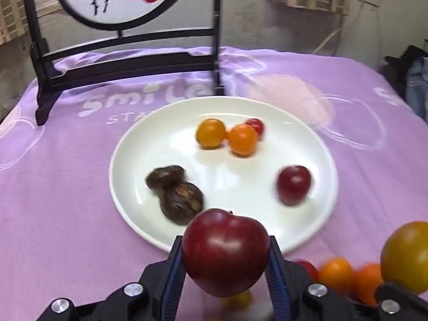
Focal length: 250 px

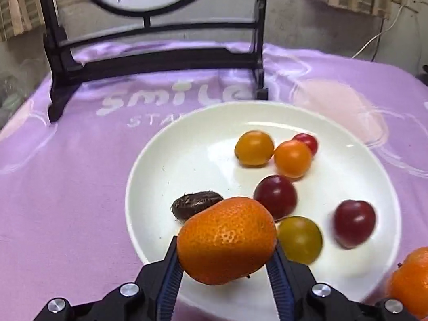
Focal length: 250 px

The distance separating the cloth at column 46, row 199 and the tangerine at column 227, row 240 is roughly 25 centimetres.
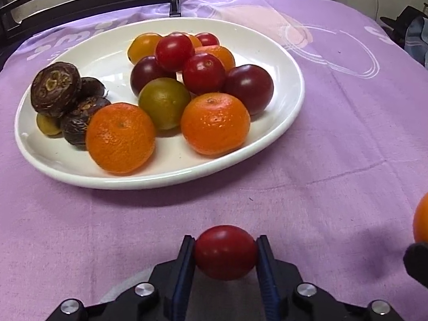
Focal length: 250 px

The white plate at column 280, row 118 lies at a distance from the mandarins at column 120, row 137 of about 10 centimetres.
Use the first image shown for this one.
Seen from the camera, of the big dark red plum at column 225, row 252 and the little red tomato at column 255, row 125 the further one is the little red tomato.
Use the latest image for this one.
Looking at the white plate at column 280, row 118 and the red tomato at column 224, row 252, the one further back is the white plate.
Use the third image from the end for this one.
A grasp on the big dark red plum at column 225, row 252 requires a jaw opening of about 4 centimetres.
